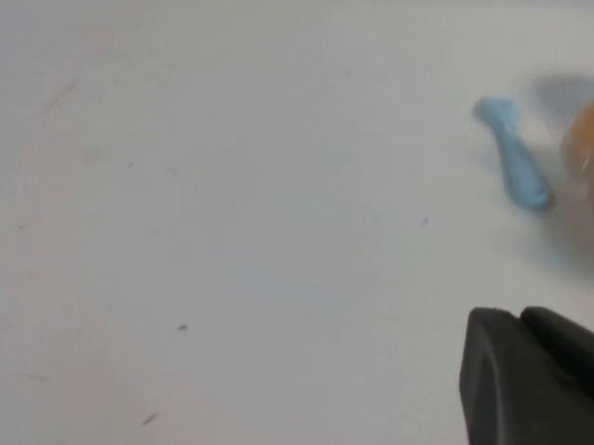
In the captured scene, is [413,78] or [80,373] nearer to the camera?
[80,373]

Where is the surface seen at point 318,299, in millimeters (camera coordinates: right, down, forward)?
(11, 41, 301)

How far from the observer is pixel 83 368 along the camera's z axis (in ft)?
0.87

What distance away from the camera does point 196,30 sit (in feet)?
1.93

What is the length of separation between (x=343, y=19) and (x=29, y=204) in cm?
39.4

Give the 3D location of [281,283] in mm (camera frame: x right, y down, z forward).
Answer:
(-8, 33, 310)

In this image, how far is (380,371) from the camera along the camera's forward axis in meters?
0.27

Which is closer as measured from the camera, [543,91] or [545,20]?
[543,91]

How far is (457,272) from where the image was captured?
318 millimetres

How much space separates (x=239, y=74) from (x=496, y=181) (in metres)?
0.24

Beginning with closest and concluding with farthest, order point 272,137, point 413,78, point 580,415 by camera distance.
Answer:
point 580,415 → point 272,137 → point 413,78

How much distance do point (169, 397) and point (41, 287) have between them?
10.5 centimetres

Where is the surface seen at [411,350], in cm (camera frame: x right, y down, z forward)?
(5.5, 6.1, 27.5)

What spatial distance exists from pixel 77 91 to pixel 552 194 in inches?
14.76

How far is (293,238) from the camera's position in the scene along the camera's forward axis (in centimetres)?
33.9

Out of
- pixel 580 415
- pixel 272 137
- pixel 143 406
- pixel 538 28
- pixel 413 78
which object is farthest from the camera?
pixel 538 28

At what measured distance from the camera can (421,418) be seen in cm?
24.6

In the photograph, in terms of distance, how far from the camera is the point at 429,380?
0.26 m

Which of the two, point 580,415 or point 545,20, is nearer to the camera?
point 580,415

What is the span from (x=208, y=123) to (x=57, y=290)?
0.621ft

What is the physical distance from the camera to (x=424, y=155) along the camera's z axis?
414mm

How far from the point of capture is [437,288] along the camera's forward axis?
0.31 metres

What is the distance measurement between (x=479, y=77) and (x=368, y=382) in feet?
1.14
